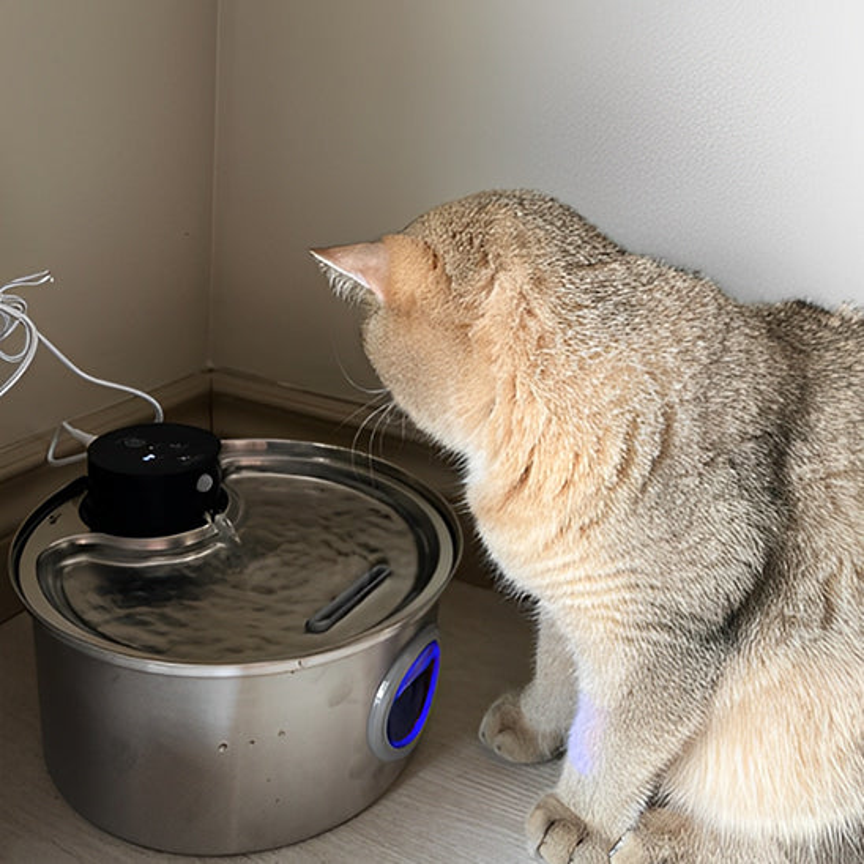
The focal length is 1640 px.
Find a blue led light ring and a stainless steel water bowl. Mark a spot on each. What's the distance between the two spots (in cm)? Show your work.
Blue led light ring: pixel (405, 697), depth ≈ 73.6 cm
Stainless steel water bowl: pixel (238, 648), depth ≈ 68.8 cm
Offset across the image ≈ 7.5 cm
Depth offset = 73.6 − 68.8 = 4.8 cm
Total distance = √(offset across the image² + depth offset²) = √(7.5² + 4.8²) = 8.9 cm
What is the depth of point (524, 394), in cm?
66.1
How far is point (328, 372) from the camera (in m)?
0.938
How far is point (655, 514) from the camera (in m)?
0.652
